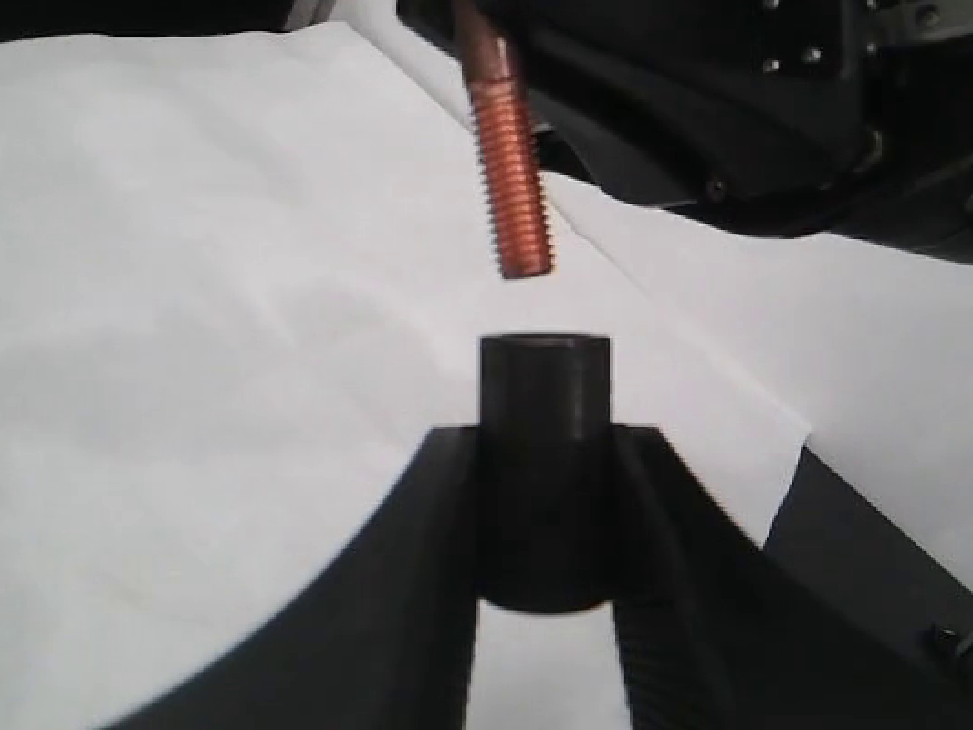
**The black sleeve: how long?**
About 3.2 cm.

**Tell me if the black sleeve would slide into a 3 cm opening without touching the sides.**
yes

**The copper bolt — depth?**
The camera is 12.1 cm from the copper bolt.

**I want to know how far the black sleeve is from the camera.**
10.6 cm from the camera.

